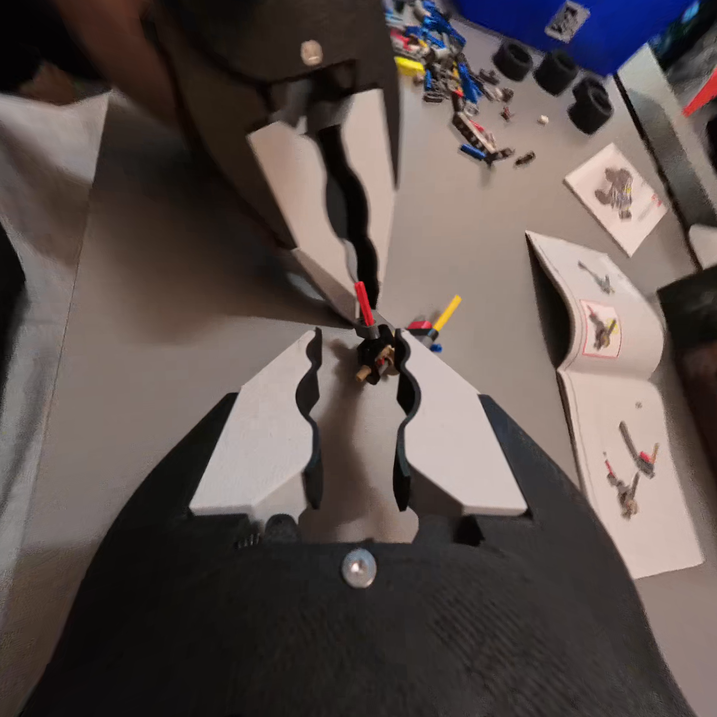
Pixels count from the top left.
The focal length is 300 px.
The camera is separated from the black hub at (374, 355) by 0.159 metres.
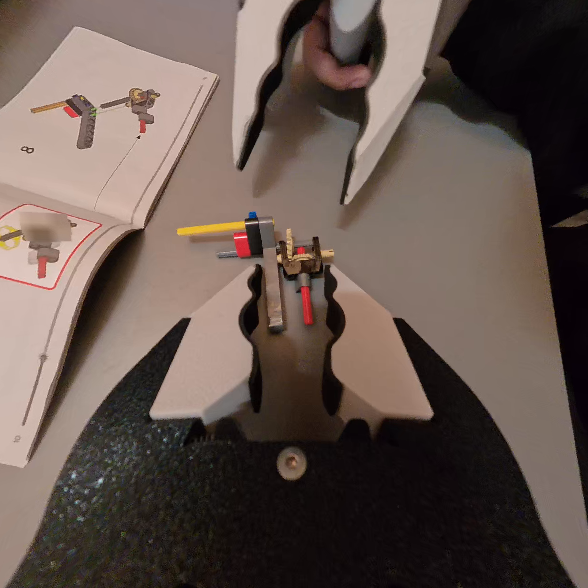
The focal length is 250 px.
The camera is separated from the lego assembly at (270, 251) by 0.148 metres.
